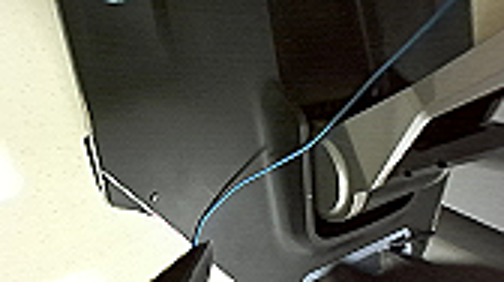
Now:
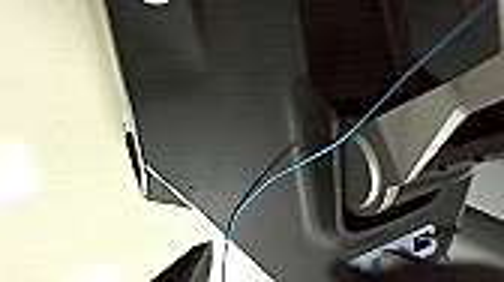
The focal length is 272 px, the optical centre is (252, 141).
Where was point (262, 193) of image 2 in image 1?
[230, 199]
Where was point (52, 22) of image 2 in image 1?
[15, 19]
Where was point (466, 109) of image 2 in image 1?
[427, 114]
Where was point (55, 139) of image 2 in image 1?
[20, 142]
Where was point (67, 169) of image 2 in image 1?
[34, 174]
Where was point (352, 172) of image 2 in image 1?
[322, 177]
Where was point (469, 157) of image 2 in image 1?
[433, 163]
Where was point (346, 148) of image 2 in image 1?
[316, 151]
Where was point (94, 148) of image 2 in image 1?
[63, 152]
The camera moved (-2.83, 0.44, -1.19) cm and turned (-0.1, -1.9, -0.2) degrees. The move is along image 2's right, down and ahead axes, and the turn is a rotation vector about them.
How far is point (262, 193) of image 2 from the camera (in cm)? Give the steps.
In image 1: (230, 199)
Lens distortion: small
Corrected for the turn = (230, 199) rotated by (0.1, 1.9, 0.2) degrees = (239, 198)
Shift in x = 239 - 262 = -23 px
Pixels from centre = 239 - 252 = -13 px
Depth = (focal length · move right - pixels from centre · move ahead) / shift = (272 · (-2.83) - (-13) · (-1.19)) / (-23) = (-769.76 - 15.47) / (-23) = -785.23 / (-23) = 34.1 cm
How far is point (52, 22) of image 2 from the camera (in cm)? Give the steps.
In image 1: (15, 19)
Lens distortion: small
Corrected for the turn = (15, 19) rotated by (0.1, 1.9, 0.2) degrees = (31, 21)
Shift in x = 31 - 52 = -21 px
Pixels from centre = 31 - 252 = -221 px
Depth = (focal length · move right - pixels from centre · move ahead) / shift = (272 · (-2.83) - (-221) · (-1.19)) / (-21) = (-769.76 - 262.99) / (-21) = -1032.75 / (-21) = 49.2 cm
